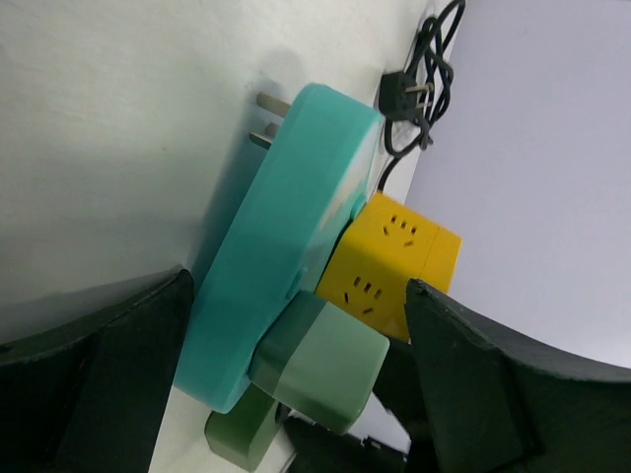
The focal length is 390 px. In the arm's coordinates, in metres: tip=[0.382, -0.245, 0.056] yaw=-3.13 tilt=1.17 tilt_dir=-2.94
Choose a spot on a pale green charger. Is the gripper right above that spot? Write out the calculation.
Pale green charger: pixel (320, 359)
Spot straight below the gripper: (292, 282)
Error right in the image: about -0.013 m (measured parallel to the ground, though from here the point appears right of the landing spot)
Error up in the image: about -0.023 m
Image right, in the arm's axes = (cos(yaw), sin(yaw)) = (cos(-3.13), sin(-3.13)) = (-1.000, -0.012)
Image up, in the arm's axes = (-sin(yaw), cos(yaw)) = (0.012, -1.000)
Move = error right * image right + error up * image up = -0.013 * (-1.000, -0.012) + (-0.023) * (0.012, -1.000) = (0.013, 0.023) m
New position = tip + move = (0.382, -0.245) + (0.013, 0.023) = (0.395, -0.222) m
Length of the move = sqrt(0.013^2 + 0.023^2) = 0.026 m
Lined up (within 0.02 m)? 0.026 >= 0.02, so no
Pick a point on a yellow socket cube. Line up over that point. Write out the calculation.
Yellow socket cube: pixel (393, 261)
Spot straight below the gripper: (292, 282)
Error right in the image: about 0.054 m
Error up in the image: about -0.025 m (measured parallel to the ground, though from here the point appears above the landing spot)
Image right, in the arm's axes = (cos(yaw), sin(yaw)) = (cos(-3.13), sin(-3.13)) = (-1.000, -0.012)
Image up, in the arm's axes = (-sin(yaw), cos(yaw)) = (0.012, -1.000)
Move = error right * image right + error up * image up = 0.054 * (-1.000, -0.012) + (-0.025) * (0.012, -1.000) = (-0.054, 0.024) m
New position = tip + move = (0.382, -0.245) + (-0.054, 0.024) = (0.328, -0.221) m
Length of the move = sqrt((-0.054)^2 + 0.024^2) = 0.059 m
Already lined up (within 0.02 m)? 0.059 >= 0.02, so no
